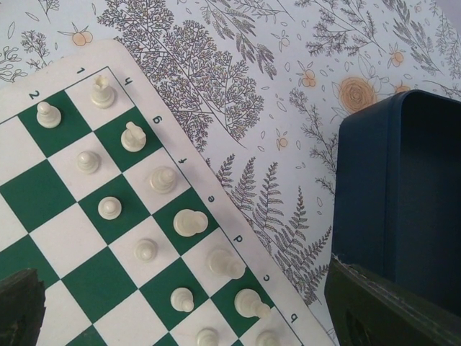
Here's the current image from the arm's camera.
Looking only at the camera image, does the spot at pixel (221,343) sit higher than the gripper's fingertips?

No.

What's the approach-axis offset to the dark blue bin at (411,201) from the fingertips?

17.8 cm.

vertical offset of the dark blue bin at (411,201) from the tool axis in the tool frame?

7.0 cm down.

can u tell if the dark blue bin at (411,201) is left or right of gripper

Right.

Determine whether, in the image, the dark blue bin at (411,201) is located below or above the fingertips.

Above.

